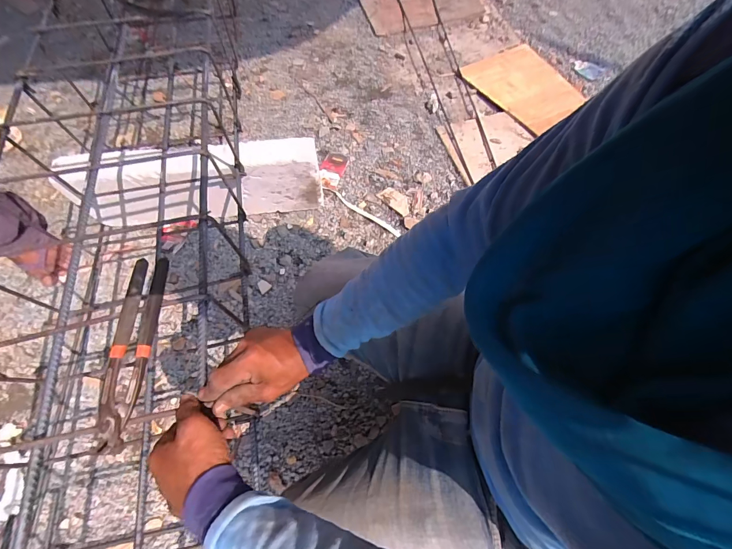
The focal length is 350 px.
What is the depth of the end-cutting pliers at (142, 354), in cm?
40.0
